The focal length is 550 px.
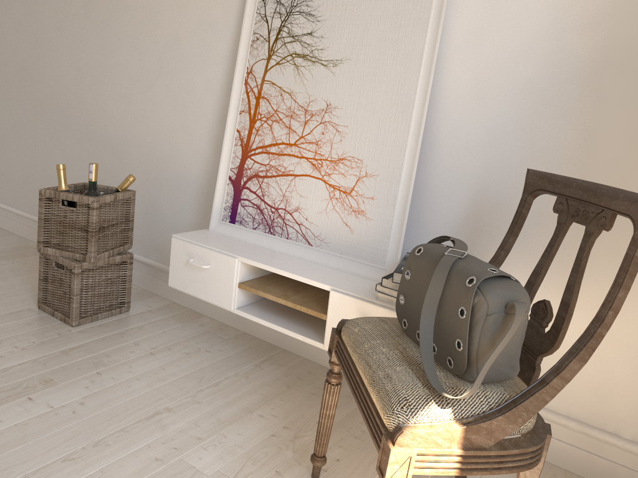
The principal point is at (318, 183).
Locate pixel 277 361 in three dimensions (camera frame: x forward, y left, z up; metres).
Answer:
(2.13, 0.16, -0.69)

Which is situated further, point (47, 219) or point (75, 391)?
point (47, 219)

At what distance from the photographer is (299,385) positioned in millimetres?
1970

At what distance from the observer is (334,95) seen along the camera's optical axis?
195 centimetres

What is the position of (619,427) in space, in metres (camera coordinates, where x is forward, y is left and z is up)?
(1.57, -0.86, -0.70)

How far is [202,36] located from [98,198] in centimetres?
83

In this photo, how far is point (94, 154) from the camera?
2944mm

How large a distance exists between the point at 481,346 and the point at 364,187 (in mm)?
878

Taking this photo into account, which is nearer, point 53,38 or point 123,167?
point 123,167

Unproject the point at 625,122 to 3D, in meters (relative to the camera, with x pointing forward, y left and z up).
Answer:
(1.52, -0.85, 0.17)

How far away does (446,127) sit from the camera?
5.95 ft

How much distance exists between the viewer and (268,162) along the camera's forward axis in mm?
2101

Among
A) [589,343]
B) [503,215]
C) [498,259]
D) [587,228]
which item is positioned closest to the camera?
[589,343]

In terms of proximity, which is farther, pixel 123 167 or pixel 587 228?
pixel 123 167

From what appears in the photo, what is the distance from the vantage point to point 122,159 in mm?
2807

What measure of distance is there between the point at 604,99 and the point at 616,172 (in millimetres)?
207

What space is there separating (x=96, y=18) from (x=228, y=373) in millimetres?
1967

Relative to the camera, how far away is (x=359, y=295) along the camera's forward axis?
1.66 meters

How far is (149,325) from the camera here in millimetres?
2328

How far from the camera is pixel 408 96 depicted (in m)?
1.79

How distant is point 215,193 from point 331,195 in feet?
1.81

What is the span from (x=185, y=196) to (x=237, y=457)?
129 cm

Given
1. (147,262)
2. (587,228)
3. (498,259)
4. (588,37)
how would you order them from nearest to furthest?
1. (587,228)
2. (498,259)
3. (588,37)
4. (147,262)
